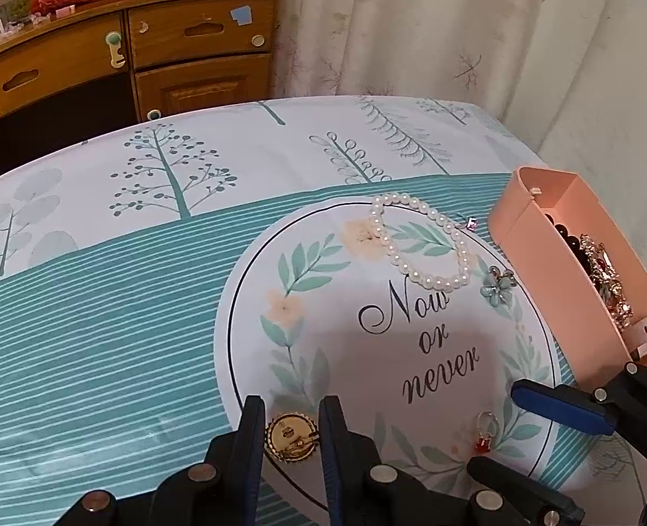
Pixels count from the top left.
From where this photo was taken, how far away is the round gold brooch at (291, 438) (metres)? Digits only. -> 0.122
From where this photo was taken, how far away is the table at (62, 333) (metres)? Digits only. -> 0.137
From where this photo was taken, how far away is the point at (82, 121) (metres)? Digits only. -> 0.627
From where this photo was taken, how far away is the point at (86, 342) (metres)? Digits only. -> 0.138
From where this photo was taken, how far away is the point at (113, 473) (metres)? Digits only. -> 0.104
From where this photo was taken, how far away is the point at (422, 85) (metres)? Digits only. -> 0.554
